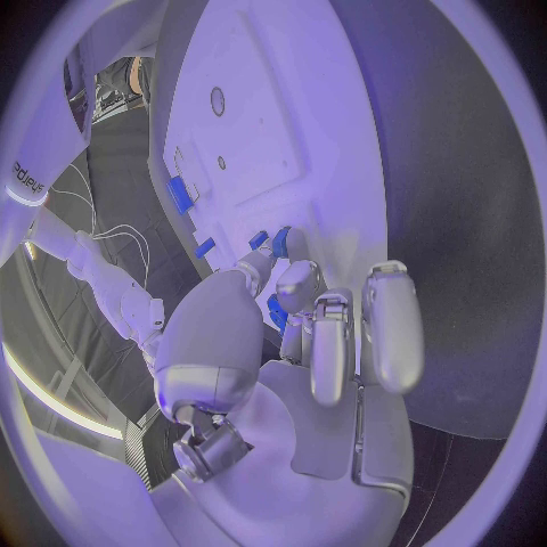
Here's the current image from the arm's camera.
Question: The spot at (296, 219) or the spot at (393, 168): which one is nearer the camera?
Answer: spot at (393, 168)

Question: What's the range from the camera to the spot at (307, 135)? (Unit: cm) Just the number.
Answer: 8.3

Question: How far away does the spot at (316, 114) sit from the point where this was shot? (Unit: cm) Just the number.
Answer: 7.2

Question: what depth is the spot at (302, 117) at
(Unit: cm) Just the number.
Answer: 7.8

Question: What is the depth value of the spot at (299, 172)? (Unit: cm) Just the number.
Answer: 9.4

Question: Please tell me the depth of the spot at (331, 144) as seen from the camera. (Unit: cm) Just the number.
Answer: 7.7

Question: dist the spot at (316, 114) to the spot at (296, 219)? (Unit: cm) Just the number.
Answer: 6.3

